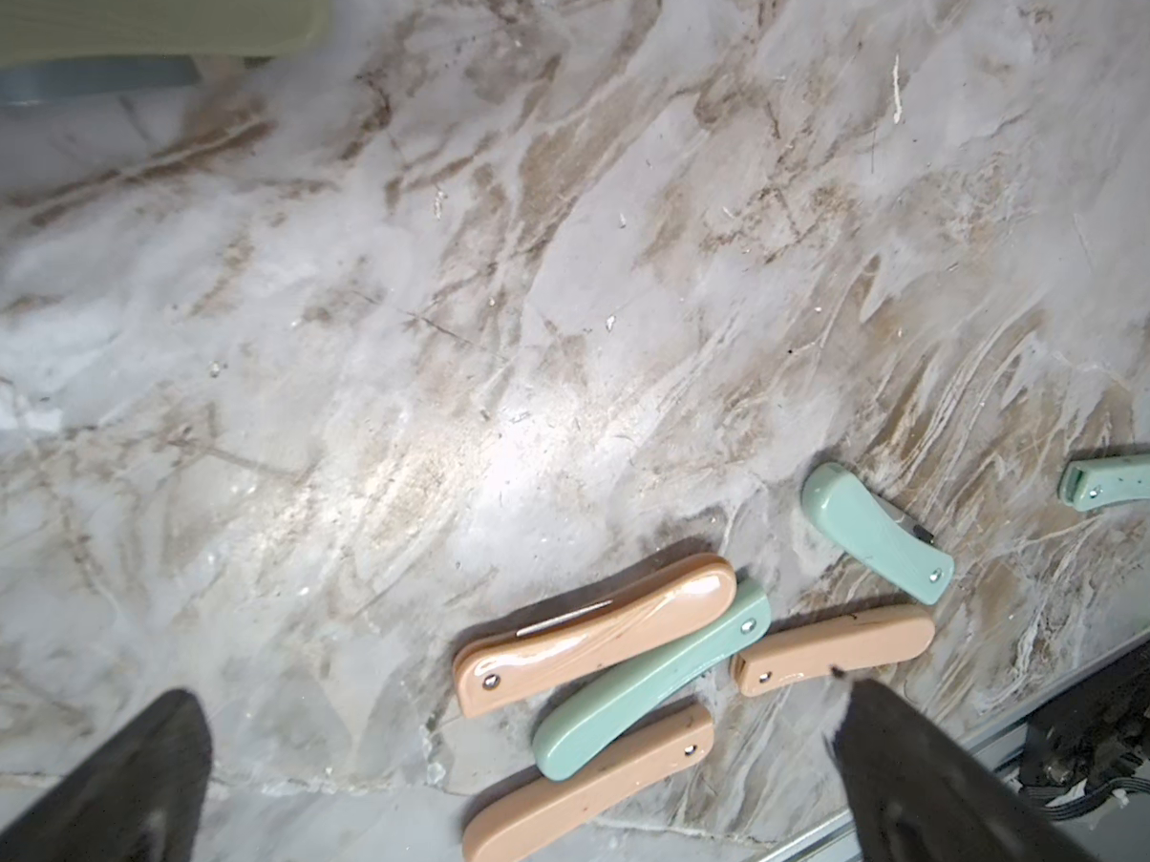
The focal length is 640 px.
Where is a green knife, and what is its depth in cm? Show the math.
Pixel: (614, 702)
Edge pixels: (536, 761), (765, 595)
Apparent span = sqrt((765 - 536)^2 + (761 - 595)^2) = 283 px
Real span: about 9.4 cm
Distance from the camera = focal length * real span / apparent span = 640 * 9.4 / 283 = 21.3 cm
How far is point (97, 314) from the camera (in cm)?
13.9
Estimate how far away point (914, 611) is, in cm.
26.7
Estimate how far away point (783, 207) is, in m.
0.190
